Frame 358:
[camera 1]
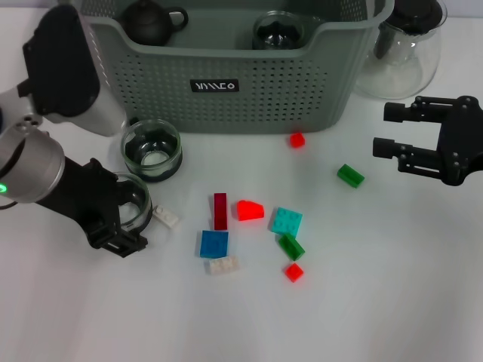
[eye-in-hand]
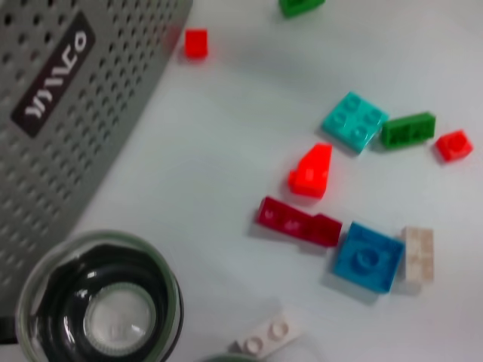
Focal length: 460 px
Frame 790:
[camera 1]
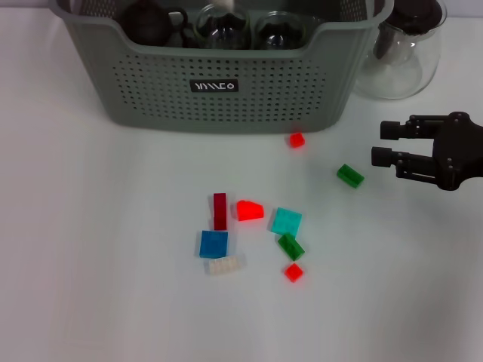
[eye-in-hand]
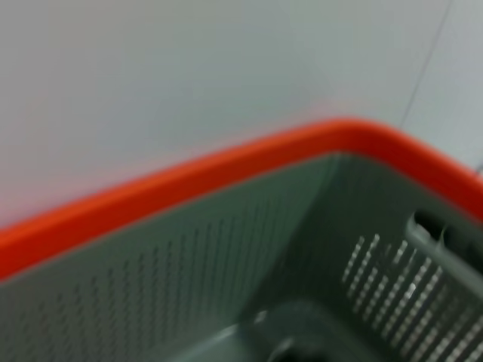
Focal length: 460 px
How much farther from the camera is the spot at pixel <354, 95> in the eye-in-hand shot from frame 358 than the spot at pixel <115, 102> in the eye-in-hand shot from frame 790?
8.1 cm.
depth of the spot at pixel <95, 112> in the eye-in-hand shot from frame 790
Approx. 21.9 cm.
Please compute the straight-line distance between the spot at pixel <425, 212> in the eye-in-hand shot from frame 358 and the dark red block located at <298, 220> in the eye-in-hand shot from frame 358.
Approx. 8.0 cm.
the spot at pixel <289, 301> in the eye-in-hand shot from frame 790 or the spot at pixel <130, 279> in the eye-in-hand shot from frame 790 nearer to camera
The spot at pixel <130, 279> in the eye-in-hand shot from frame 790.
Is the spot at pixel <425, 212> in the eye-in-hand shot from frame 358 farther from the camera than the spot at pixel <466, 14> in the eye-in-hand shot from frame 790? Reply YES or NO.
NO.
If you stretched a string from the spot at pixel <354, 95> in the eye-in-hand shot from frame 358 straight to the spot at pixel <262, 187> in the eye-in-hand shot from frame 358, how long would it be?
Approx. 8.7 cm.
